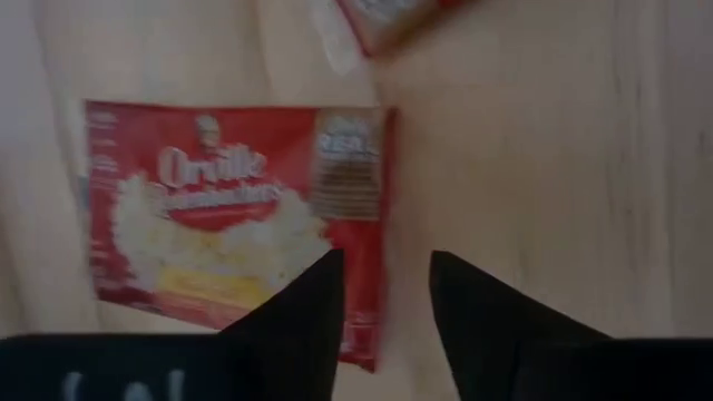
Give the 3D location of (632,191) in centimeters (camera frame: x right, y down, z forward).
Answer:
(9.5, -0.5, 12.5)

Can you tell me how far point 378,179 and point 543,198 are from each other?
0.202 feet

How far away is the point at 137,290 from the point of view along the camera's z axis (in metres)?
0.179

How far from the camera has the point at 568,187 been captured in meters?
0.130

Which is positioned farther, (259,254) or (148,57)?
(148,57)

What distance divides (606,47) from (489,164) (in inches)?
2.12

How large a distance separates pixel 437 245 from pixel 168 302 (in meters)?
0.130

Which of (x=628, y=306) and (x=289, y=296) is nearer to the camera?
(x=289, y=296)

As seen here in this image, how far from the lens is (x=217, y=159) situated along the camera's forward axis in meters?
0.155

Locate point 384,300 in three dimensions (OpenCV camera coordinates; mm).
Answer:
(11, 42, 157)

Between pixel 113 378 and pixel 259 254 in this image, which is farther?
pixel 259 254

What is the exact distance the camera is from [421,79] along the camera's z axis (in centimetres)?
14.1

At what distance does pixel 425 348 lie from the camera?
0.506 ft

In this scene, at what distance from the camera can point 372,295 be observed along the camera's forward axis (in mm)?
143

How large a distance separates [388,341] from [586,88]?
0.412ft

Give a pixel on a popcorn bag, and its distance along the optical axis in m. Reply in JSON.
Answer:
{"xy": [235, 224], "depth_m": 0.155}

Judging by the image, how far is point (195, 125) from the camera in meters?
0.157

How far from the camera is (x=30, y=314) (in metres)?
0.230
